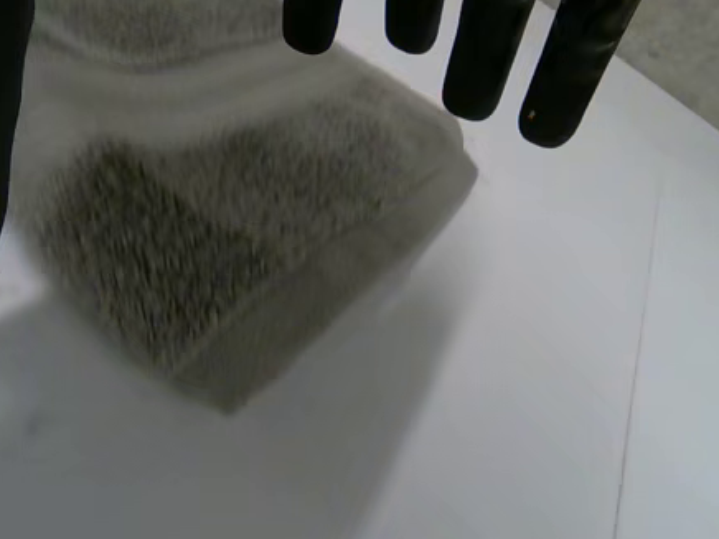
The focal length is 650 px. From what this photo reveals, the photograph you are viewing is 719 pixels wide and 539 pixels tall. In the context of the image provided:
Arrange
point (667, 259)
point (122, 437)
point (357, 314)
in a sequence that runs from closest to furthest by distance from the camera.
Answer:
point (122, 437) < point (357, 314) < point (667, 259)

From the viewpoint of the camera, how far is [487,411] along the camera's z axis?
197 millimetres

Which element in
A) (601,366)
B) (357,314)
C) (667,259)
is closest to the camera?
(357,314)

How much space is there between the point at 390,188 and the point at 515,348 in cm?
7.4

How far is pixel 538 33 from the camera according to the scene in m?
0.509

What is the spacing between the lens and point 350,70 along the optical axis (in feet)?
0.975

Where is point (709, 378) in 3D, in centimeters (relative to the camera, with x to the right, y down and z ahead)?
(14.1, 4.4, 27.6)

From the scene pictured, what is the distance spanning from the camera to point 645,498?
209mm

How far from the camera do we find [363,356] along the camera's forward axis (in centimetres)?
18.7

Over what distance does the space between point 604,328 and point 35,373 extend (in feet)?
0.674

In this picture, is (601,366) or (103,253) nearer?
(103,253)

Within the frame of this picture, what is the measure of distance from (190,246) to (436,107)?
6.97 inches

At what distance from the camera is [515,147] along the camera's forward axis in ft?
1.096

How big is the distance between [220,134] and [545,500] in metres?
0.150

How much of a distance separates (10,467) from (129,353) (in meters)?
0.036

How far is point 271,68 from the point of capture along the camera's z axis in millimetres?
263

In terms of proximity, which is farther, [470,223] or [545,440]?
[470,223]

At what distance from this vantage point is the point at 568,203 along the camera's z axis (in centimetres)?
32.0

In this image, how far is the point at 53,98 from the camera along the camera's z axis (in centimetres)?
18.7

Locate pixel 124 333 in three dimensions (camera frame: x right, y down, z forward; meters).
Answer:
(-0.056, 0.015, 0.152)

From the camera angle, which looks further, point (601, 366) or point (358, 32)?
point (358, 32)

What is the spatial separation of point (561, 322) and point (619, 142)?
8.68 inches

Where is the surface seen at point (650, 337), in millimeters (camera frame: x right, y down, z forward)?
(116, 27, 273)
